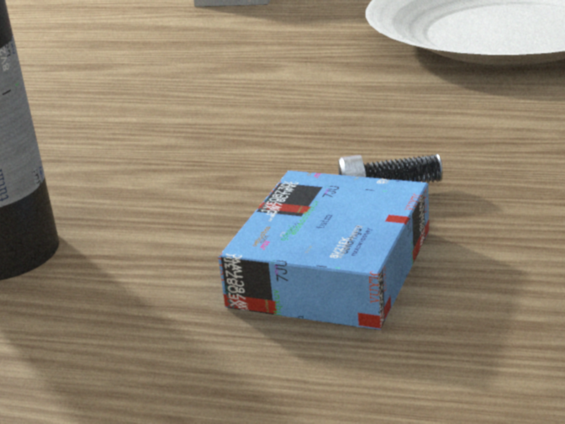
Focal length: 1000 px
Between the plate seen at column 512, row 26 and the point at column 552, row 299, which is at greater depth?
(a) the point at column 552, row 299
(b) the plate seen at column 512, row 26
(b) the plate seen at column 512, row 26
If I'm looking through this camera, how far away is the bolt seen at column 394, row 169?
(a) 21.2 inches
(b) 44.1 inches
(a) 21.2 inches
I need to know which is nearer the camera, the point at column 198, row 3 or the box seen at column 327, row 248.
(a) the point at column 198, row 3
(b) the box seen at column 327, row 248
(b) the box seen at column 327, row 248
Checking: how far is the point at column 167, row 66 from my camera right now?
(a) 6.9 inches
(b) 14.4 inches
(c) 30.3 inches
(c) 30.3 inches
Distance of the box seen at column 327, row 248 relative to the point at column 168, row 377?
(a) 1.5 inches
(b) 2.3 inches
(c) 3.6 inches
(c) 3.6 inches
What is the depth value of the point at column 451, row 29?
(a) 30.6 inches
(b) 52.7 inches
(a) 30.6 inches
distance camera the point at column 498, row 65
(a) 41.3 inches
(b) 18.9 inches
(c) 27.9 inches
(c) 27.9 inches
